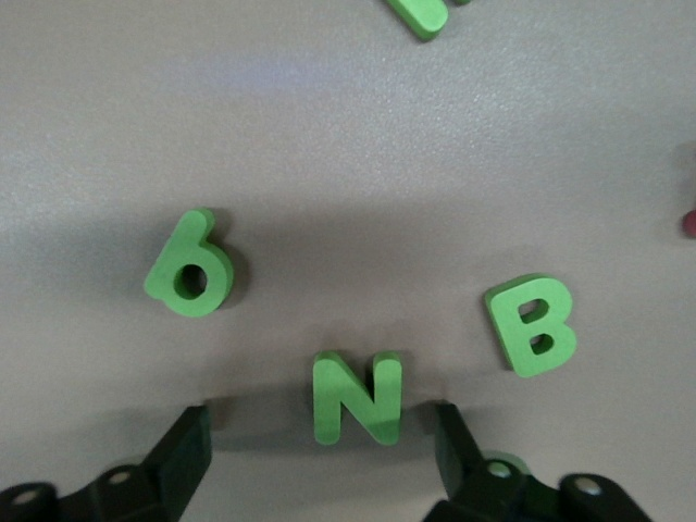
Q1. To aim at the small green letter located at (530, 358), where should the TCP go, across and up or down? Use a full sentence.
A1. To line the gripper up with the small green letter located at (530, 358), it should move 69 mm to the right and 32 mm up.

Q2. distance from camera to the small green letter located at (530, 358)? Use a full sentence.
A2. Looking through the camera, the small green letter located at (530, 358) is about 136 mm away.

